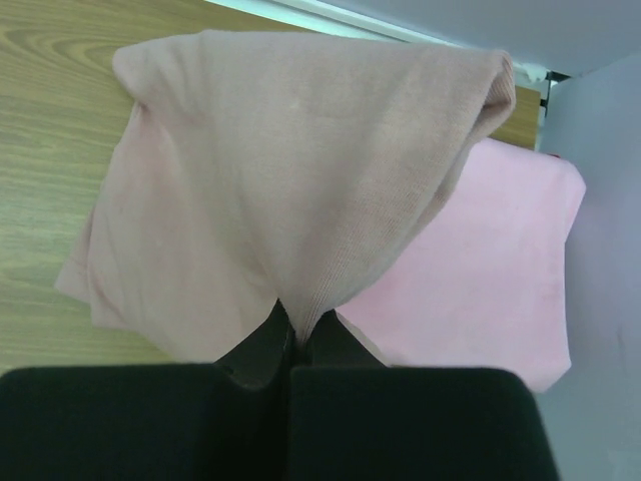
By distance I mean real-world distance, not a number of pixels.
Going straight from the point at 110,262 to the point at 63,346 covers 7.6 cm.
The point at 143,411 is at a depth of 3.2 cm.
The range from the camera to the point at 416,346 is 30.2 cm.
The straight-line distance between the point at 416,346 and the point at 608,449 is 19.4 cm.
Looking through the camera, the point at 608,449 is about 32.7 cm away.
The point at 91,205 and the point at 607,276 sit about 43.9 cm from each other.
